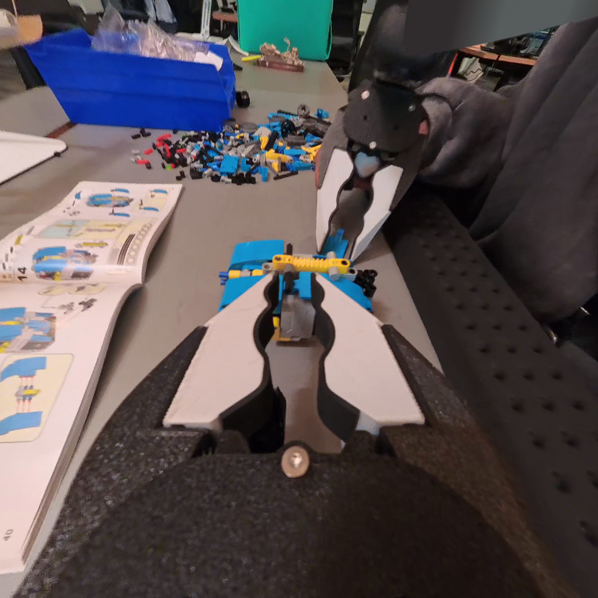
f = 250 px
**What's the depth to the spot at pixel x=590, y=399, in millimetres? Reply in plain English.**
Depth: 178 millimeters.

**Along the viewing direction, how far away is the spot at pixel x=109, y=260, in millimetres? Reply in plain English.**
The spot at pixel x=109, y=260 sits about 232 millimeters away.

**What's the depth of the spot at pixel x=536, y=81 in this frame, in millimetres? Reply in plain English.**
It's about 268 millimeters away.

**Which one is closer to the lens, the spot at pixel x=344, y=2 or the spot at pixel x=243, y=105, in this image? Reply in plain English.**
The spot at pixel x=243, y=105, I think.

**What distance separates the spot at pixel x=0, y=576 from the camera, in millimetres? Reply in plain English.**
About 116 millimeters.

**Depth estimate for the spot at pixel x=97, y=480, please. Measure in millimetres. Reply in plain English.**
The spot at pixel x=97, y=480 sits about 52 millimeters away.

**Estimate the true distance between the spot at pixel x=590, y=399 and the spot at pixel x=97, y=480. Measure in millimetres. Reply in plain English.**
Around 281 millimeters, point to point.

